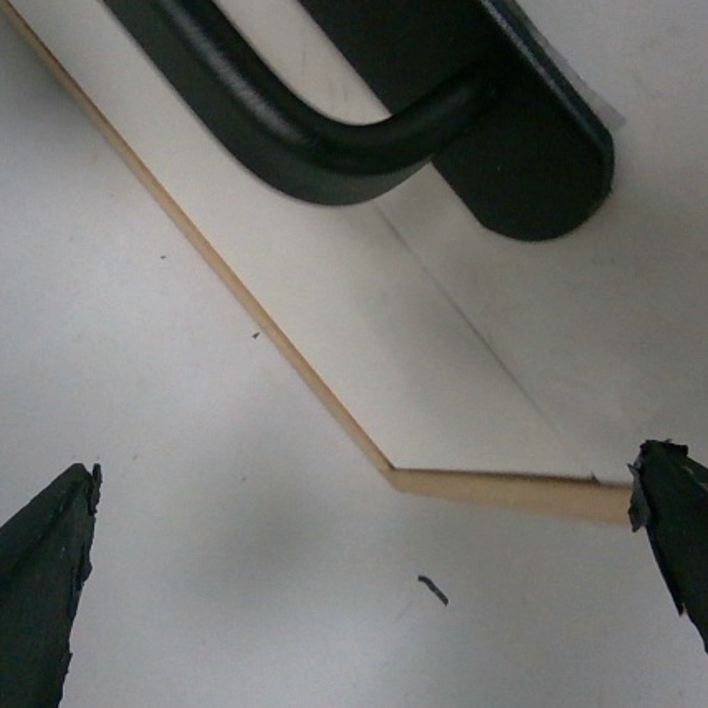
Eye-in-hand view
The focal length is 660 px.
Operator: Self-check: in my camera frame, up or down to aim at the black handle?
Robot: Up
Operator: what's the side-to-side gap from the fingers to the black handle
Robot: 4 mm to the left
